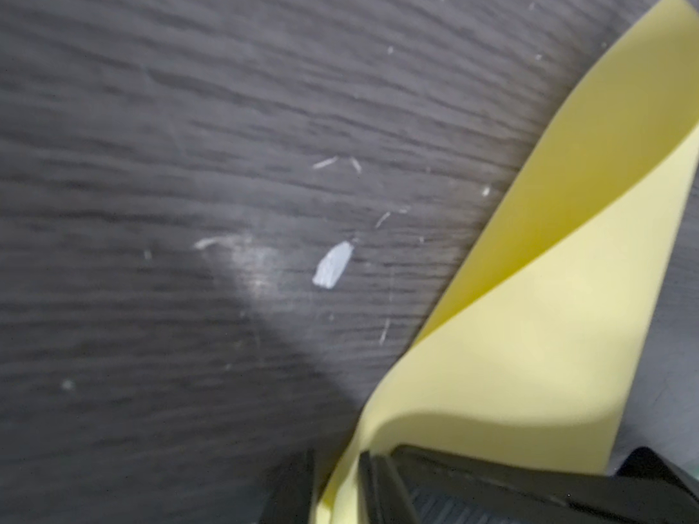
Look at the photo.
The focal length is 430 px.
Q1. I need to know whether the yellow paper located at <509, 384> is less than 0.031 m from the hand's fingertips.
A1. no

